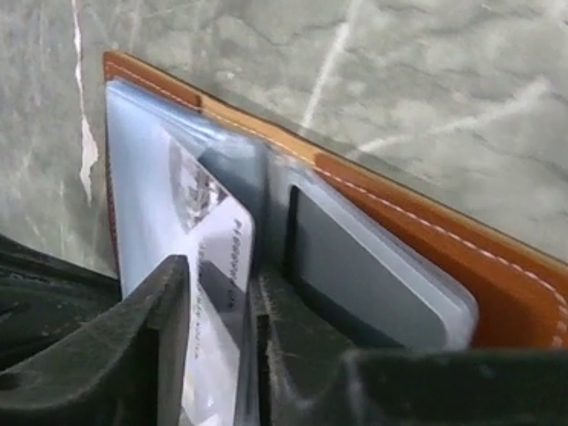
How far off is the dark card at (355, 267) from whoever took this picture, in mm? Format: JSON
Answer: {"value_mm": 118}
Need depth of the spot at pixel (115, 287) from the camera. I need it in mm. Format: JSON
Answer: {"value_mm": 217}
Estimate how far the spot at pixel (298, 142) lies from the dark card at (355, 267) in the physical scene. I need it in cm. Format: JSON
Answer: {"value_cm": 3.2}
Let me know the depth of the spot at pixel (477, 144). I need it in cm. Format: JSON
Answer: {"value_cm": 10.0}
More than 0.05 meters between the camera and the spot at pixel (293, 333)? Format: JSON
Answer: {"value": true}
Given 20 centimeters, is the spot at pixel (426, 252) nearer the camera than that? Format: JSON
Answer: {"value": true}
